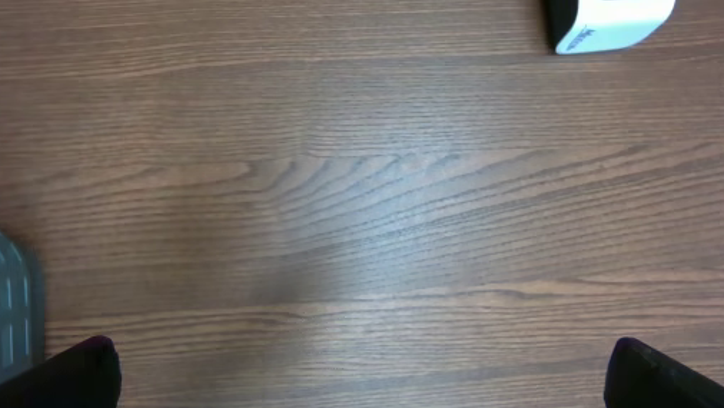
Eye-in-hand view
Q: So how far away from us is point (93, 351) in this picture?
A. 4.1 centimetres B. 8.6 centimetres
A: B
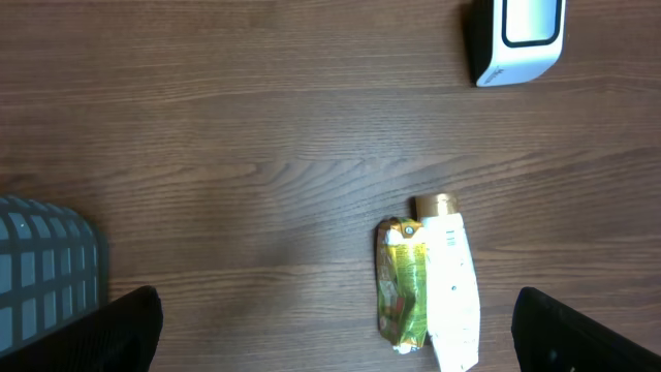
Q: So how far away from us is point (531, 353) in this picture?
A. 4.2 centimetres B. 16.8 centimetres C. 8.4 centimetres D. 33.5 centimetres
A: C
